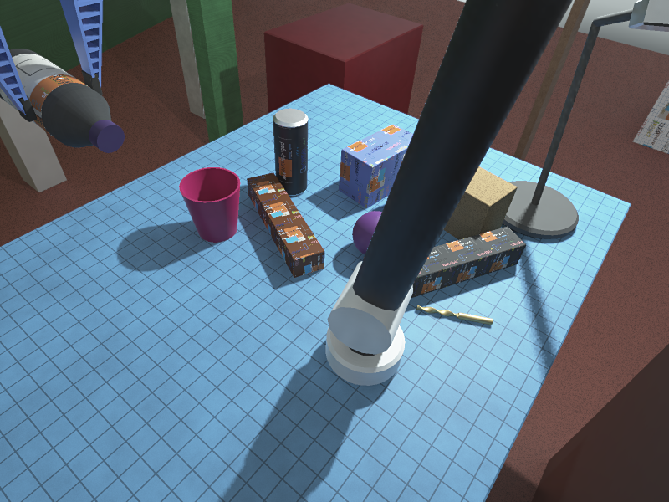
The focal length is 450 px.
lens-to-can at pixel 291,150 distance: 68.1 cm
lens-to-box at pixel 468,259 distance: 60.2 cm
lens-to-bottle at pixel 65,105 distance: 43.5 cm
